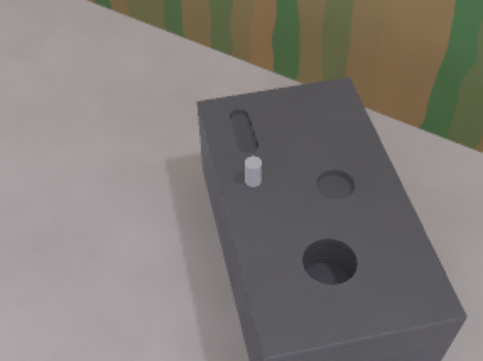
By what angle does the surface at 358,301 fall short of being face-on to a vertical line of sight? ~0 deg
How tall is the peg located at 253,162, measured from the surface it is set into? ~1.2 centimeters
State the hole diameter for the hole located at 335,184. ~1.7 centimeters
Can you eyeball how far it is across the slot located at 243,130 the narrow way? ~1.0 centimeters
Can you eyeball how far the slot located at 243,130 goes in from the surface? ~0.3 centimeters
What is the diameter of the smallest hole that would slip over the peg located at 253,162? ~0.7 centimeters
